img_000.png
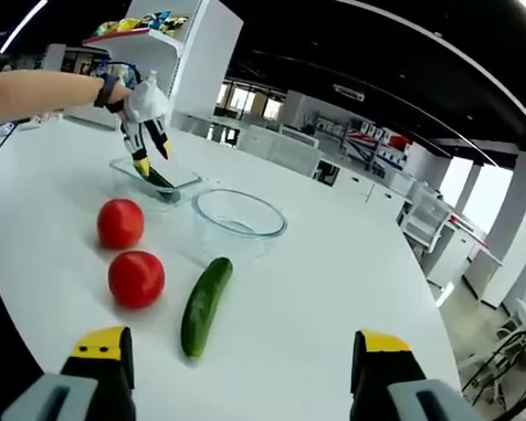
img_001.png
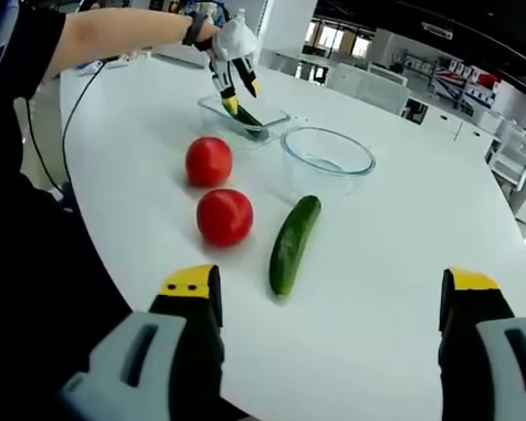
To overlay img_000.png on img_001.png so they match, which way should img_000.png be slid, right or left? right
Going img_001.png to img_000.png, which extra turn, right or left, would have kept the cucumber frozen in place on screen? left
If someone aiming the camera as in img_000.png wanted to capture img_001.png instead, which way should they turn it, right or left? left
